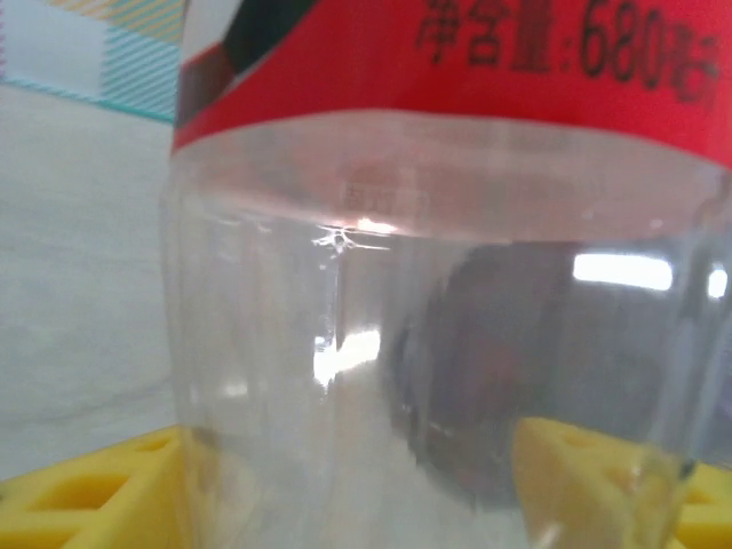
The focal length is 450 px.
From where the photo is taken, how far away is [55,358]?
1.015 feet

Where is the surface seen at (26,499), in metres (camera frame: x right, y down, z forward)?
(-0.047, 0.032, 0.063)

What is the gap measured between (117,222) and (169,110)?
207 millimetres

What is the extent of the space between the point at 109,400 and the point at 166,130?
0.330m

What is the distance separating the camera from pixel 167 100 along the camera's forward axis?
0.534 metres

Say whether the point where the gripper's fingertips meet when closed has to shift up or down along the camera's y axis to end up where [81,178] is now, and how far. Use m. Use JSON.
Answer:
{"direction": "up", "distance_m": 0.126}

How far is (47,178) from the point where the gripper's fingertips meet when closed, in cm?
43.2

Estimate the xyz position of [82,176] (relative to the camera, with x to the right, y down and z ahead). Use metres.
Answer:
(-0.260, -0.093, 0.418)

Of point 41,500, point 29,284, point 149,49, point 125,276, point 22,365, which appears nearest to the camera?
point 41,500

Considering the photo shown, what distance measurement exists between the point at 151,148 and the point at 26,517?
495 mm

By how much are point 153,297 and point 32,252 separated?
0.096 meters

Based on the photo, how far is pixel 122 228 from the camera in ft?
1.323

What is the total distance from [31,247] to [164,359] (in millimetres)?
139

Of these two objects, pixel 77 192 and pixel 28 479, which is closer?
pixel 28 479

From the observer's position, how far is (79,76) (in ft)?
1.590

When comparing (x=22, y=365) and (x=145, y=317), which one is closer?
(x=22, y=365)

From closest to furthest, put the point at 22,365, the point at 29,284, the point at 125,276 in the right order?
the point at 22,365, the point at 29,284, the point at 125,276

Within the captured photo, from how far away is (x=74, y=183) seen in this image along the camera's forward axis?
1.341 feet

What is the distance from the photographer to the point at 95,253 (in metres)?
0.375

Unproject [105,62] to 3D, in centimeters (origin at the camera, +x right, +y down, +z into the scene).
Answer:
(-27.5, -23.2, 48.2)

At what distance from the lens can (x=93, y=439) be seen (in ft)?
0.952

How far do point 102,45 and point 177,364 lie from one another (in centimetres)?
35.8

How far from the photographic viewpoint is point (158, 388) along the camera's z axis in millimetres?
331

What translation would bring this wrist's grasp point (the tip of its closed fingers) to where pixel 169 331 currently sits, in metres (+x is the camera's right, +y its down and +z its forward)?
(-0.155, 0.010, 0.271)

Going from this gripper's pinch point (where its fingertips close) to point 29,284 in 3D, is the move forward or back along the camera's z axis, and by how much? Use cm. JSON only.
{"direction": "forward", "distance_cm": 23.9}

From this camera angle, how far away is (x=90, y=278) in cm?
35.9
